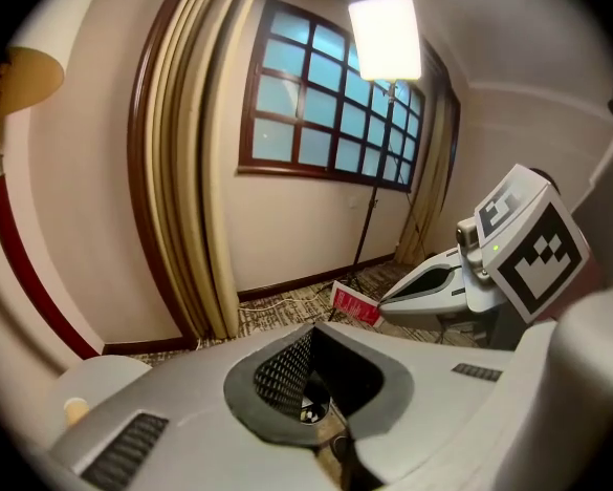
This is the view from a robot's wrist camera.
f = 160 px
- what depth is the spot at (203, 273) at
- Around 62.6 cm.
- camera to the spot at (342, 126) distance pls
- Around 92.6 cm.
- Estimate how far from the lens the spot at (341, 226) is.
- Around 127.4 cm.
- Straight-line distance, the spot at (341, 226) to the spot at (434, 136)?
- Around 166.8 cm.
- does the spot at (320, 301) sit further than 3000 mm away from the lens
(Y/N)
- N.
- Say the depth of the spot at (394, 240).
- Around 182.9 cm.
